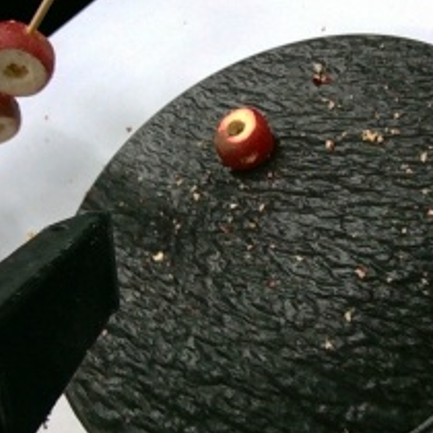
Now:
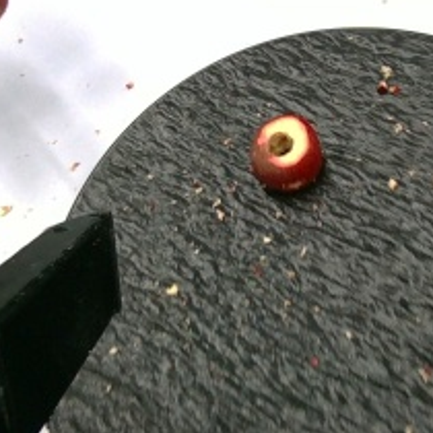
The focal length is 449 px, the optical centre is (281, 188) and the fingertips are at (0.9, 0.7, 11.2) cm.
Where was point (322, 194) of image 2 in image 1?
[276, 165]
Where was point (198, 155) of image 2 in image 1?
[178, 158]
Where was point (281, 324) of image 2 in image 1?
[245, 264]
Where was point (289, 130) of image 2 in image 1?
[241, 117]
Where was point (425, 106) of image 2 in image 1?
[350, 85]
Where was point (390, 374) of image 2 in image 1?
[333, 278]
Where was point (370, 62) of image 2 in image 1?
[305, 64]
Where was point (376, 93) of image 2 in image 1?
[312, 85]
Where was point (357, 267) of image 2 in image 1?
[304, 208]
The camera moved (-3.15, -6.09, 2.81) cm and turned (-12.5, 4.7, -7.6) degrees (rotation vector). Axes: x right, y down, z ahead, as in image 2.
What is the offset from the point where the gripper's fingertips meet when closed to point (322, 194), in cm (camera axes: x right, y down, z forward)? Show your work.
Match in image 1: (276, 165)
Lens distortion: small
With the camera's turn undone = (276, 165) rotated by (12.5, -4.7, 7.6) degrees = (248, 61)
Shift in y = 61 - 194 = -133 px
Pixels from centre = 61 - 188 = -127 px
Depth = (focal length * move down - pixels from centre * move ahead) / shift = (449 * (-6.09) - (-127) * 2.81) / (-133) = (-2734.41 - (-356.87)) / (-133) = -2377.54 / (-133) = 17.9 cm
Right of the camera = (x - centre x) * depth / focal length = (322 - 281) * 17.9 / 449 = 1.6 cm
Down from the camera = (y - centre y) * depth / focal length = (194 - 188) * 17.9 / 449 = 0.2 cm
From the fingertips = (right, down, depth) - fingertips = (1.6, 0.2, 17.9) - (0.9, 0.7, 11.2) = (0.7, -0.5, 6.7) cm
Between the fingers? no
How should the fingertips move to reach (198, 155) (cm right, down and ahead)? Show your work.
Match in image 1: (178, 158)
Lens distortion: small
With the camera's turn undone = (178, 158) rotated by (12.5, -4.7, 7.6) degrees = (145, 38)
Shift in y = 38 - 155 = -117 px
Pixels from centre = 38 - 188 = -150 px
Depth = (focal length * move down - pixels from centre * move ahead) / shift = (449 * (-6.09) - (-150) * 2.81) / (-117) = (-2734.41 - (-421.5)) / (-117) = -2312.91 / (-117) = 19.8 cm
Right of the camera = (x - centre x) * depth / focal length = (198 - 281) * 19.8 / 449 = -3.7 cm
Down from the camera = (y - centre y) * depth / focal length = (155 - 188) * 19.8 / 449 = -1.5 cm
From the fingertips = (right, down, depth) - fingertips = (-3.7, -1.5, 19.8) - (0.9, 0.7, 11.2) = (-4.6, -2.2, 8.6) cm
Between the fingers? no
